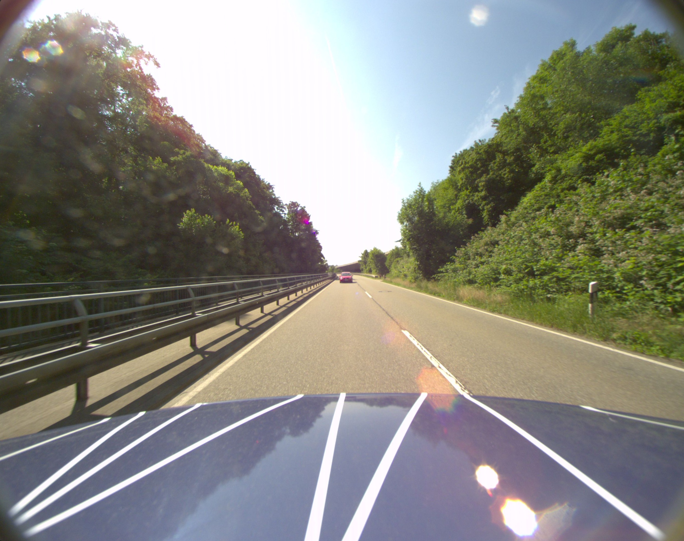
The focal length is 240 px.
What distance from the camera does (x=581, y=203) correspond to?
984 centimetres

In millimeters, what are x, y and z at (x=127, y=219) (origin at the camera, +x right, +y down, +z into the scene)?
(-19119, -4730, 21279)

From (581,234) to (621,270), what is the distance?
2.79 meters

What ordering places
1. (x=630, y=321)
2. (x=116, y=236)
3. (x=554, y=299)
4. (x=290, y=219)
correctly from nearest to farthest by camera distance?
(x=630, y=321) → (x=554, y=299) → (x=116, y=236) → (x=290, y=219)

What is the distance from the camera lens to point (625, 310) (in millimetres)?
5294

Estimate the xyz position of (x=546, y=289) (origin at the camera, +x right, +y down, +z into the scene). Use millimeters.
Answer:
(6844, 559, 8099)

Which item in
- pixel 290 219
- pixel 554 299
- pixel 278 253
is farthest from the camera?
pixel 290 219

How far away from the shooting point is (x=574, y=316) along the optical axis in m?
5.71

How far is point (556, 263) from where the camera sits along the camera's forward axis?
878 centimetres

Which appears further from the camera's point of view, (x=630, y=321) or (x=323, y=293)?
(x=323, y=293)

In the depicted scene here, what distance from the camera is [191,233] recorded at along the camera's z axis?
20.1 meters

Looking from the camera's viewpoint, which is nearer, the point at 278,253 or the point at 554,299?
the point at 554,299

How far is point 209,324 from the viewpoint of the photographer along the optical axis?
473cm

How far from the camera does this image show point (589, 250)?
8.04m

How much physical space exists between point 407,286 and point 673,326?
1776cm

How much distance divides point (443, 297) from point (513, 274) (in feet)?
12.5

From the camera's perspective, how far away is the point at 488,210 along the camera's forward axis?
1624 centimetres

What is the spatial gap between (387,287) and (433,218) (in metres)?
7.71

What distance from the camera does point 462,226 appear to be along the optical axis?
62.4 feet

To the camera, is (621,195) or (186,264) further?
(186,264)

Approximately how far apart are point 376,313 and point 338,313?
1.48m

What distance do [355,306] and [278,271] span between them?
116ft

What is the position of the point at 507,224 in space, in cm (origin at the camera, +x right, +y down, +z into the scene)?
(955, -285, 1402)
